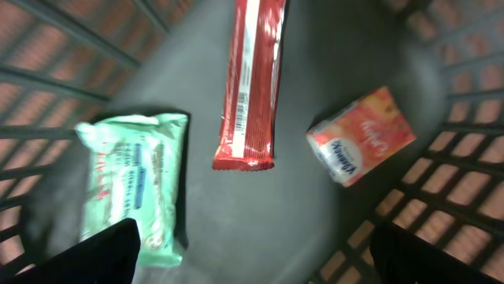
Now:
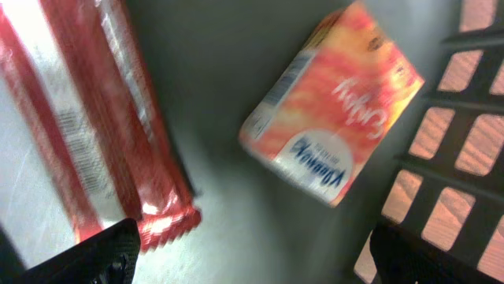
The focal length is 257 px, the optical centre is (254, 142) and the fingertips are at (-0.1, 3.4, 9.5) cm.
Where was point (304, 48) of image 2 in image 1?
[354, 102]
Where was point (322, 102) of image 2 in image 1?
[354, 127]
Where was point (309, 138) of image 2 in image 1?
[341, 142]
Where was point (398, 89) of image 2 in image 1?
[397, 135]
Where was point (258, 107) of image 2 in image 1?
[322, 121]
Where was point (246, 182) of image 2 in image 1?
[301, 160]
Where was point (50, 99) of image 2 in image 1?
[239, 86]
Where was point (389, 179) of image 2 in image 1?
[386, 192]
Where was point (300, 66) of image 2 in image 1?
[348, 107]
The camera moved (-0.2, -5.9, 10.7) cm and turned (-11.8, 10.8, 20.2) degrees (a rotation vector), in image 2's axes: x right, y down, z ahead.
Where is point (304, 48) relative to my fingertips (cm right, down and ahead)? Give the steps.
Same point in image 1: (354, 102)
Lens distortion: small
Corrected for the turn = (354, 102) rotated by (11.8, -10.8, -20.2) degrees = (278, 24)
Shift in x = 278 − 304 = -26 px
Pixels from centre = 278 − 254 = 24 px
Depth = (focal length × move right − pixels from centre × move ahead) / shift = (257 × (-0.2) − 24 × 10.7) / (-26) = (-51.4 − 256.8) / (-26) = -308.2 / (-26) = 11.9 cm
Right of the camera = (x − centre x) × depth / focal length = (304 − 254) × 11.9 / 257 = 2.3 cm
Down from the camera = (y − centre y) × depth / focal length = (48 − 142) × 11.9 / 257 = -4.4 cm
Offset = (right, down, depth) − fingertips = (2.3, -4.4, 11.9) − (-0.1, 3.4, 9.5) = (2.4, -7.8, 2.4) cm
Between the fingers? no
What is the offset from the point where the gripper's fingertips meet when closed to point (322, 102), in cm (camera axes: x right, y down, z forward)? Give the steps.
Same point in image 1: (354, 127)
Lens distortion: small
Corrected for the turn = (354, 127) rotated by (11.8, -10.8, -20.2) degrees = (285, 50)
Shift in y = 50 − 102 = -52 px
Pixels from centre = 50 − 142 = -92 px
Depth = (focal length × move down − pixels from centre × move ahead) / shift = (257 × (-5.9) − (-92) × 10.7) / (-52) = (-1516.3 − (-984.4)) / (-52) = -531.9 / (-52) = 10.2 cm
Right of the camera = (x − centre x) × depth / focal length = (322 − 254) × 10.2 / 257 = 2.7 cm
Down from the camera = (y − centre y) × depth / focal length = (102 − 142) × 10.2 / 257 = -1.6 cm
Offset = (right, down, depth) − fingertips = (2.7, -1.6, 10.2) − (-0.1, 3.4, 9.5) = (2.8, -5.0, 0.7) cm
Between the fingers? no
